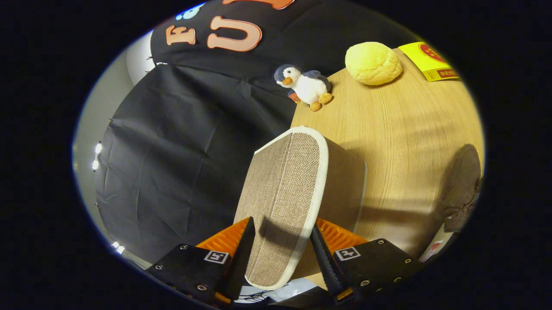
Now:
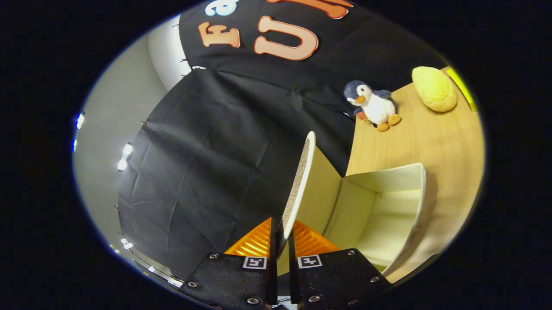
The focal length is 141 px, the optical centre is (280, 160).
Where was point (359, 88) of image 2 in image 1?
[285, 70]
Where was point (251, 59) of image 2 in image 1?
[205, 53]
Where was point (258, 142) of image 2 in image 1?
[205, 129]
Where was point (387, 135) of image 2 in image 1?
[320, 114]
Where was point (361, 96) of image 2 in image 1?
[287, 78]
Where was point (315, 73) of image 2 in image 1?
[261, 62]
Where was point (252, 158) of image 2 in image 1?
[201, 144]
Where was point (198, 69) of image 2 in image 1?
[161, 65]
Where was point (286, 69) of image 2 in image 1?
[237, 59]
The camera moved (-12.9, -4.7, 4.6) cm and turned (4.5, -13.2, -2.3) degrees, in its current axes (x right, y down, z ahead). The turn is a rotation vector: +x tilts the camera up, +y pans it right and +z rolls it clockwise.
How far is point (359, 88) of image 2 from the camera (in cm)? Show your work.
In image 1: (285, 70)
Lens distortion: too large to triangulate
Depth ~ 34.8 cm
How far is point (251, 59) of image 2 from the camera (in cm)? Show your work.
In image 1: (205, 53)
Lens distortion: too large to triangulate
Depth ~ 64.4 cm
